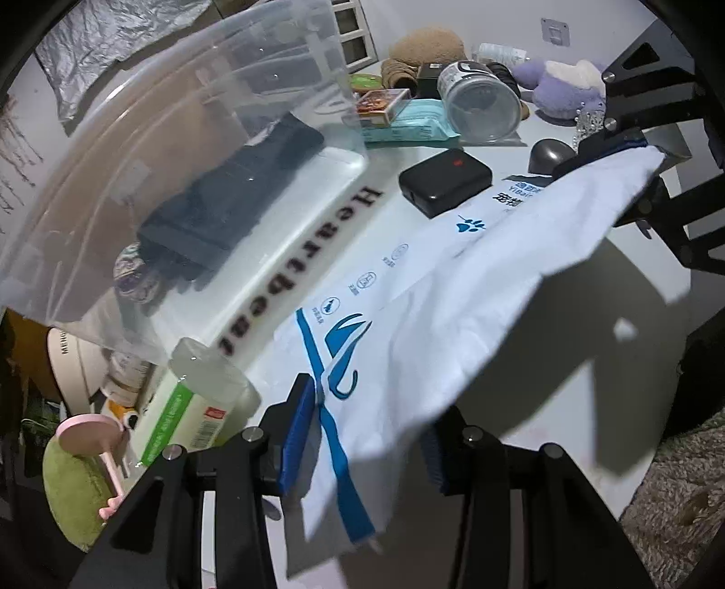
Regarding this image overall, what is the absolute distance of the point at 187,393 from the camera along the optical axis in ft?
0.485

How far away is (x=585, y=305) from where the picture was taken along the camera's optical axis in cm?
15.9

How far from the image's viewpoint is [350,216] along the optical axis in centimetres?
25.7

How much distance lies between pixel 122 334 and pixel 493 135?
18.56 inches

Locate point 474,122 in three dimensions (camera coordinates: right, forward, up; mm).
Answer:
(125, 234, 205)

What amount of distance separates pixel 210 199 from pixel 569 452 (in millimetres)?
405

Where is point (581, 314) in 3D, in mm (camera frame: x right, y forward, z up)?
(163, 157, -3)

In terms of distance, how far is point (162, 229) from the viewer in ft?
0.840

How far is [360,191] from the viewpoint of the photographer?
270 mm

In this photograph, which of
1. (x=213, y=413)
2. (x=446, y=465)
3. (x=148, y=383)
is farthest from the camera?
(x=148, y=383)

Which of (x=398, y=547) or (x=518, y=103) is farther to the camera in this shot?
(x=518, y=103)

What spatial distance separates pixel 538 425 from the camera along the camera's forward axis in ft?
0.455

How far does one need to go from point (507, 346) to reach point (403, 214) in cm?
14.6

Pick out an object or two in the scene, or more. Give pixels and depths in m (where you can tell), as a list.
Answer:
- small printed box (383, 99): 0.268 m
- clear jar (480, 99)
- teal wipes pack (408, 123): 0.259 m
- green label (199, 407): 0.151 m
- green plush (67, 493)
- clear storage bin (181, 149)

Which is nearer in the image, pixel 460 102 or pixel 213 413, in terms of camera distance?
pixel 213 413

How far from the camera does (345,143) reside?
0.986 ft

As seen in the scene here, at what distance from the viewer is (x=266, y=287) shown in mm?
246

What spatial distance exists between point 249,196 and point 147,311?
19.6 cm
